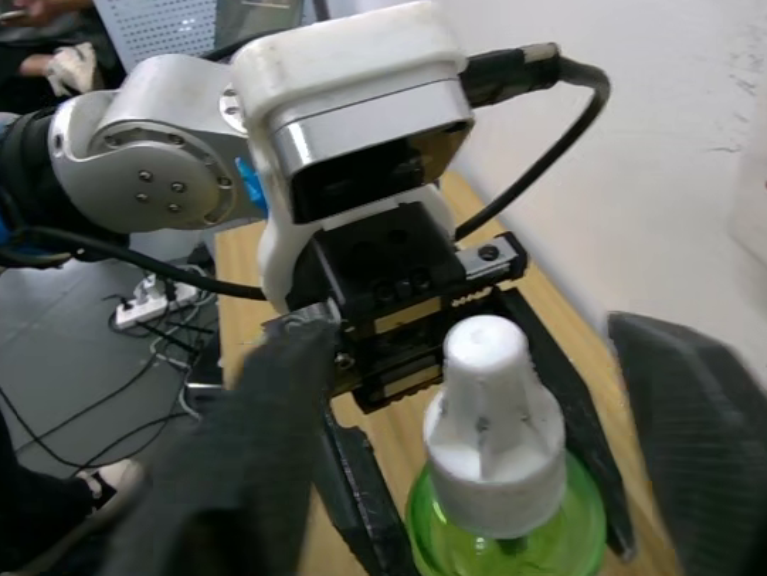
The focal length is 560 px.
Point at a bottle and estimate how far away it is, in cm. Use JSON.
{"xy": [505, 514], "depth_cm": 9.6}
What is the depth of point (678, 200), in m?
0.302
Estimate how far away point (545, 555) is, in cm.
10.8
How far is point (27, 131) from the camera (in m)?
0.221
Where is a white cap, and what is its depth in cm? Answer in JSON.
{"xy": [492, 429], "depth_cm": 8.8}
